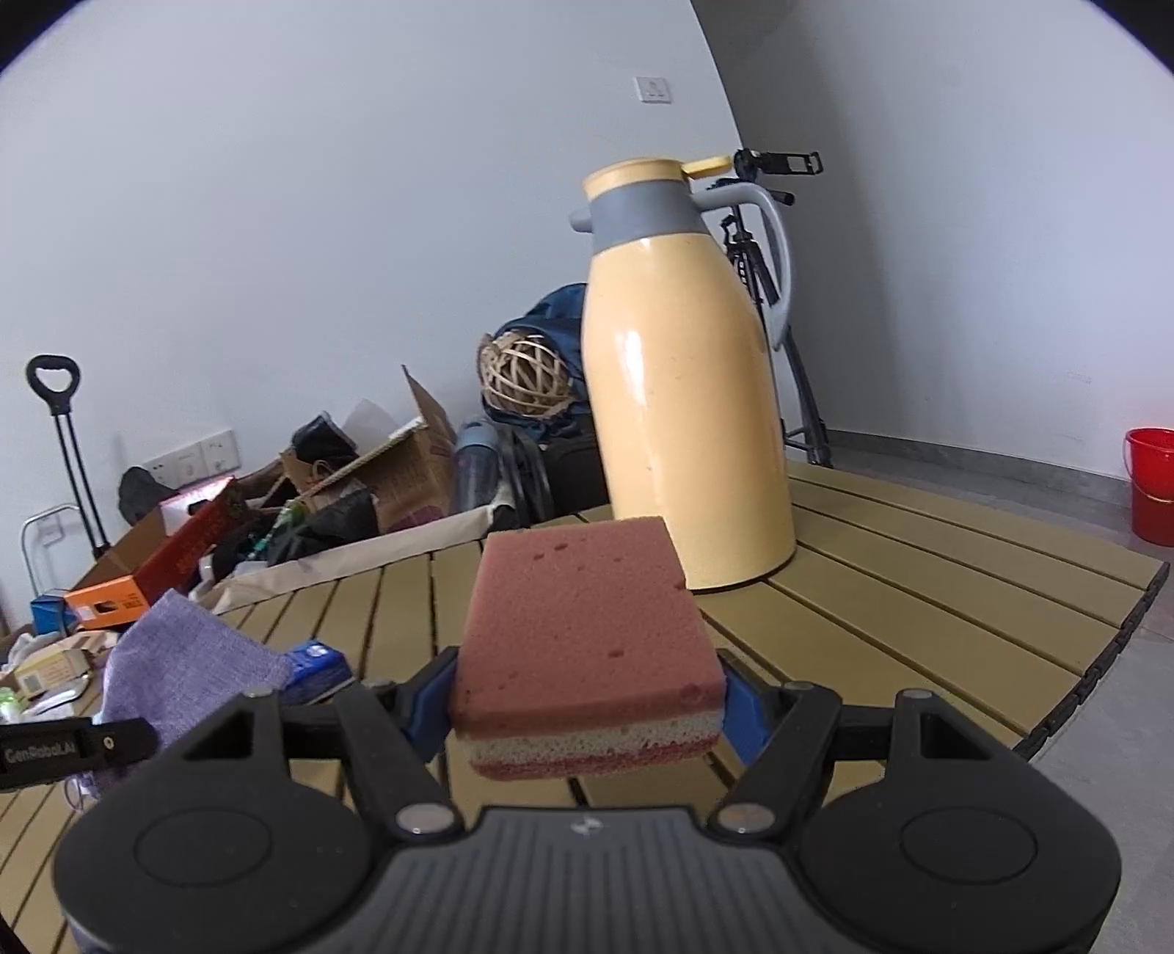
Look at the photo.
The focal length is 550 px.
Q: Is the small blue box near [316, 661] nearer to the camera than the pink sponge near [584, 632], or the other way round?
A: the pink sponge
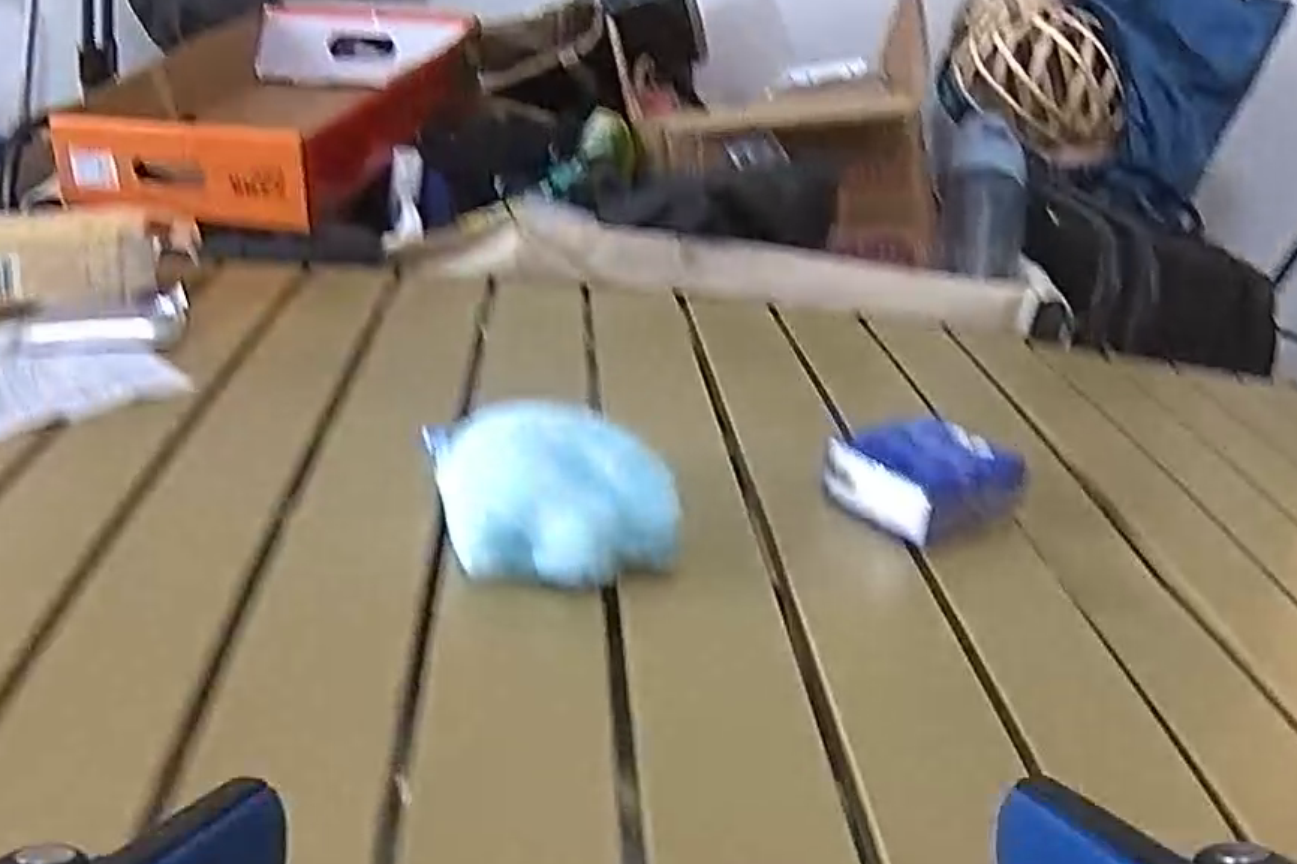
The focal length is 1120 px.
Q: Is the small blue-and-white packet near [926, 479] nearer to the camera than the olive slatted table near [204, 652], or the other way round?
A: the olive slatted table
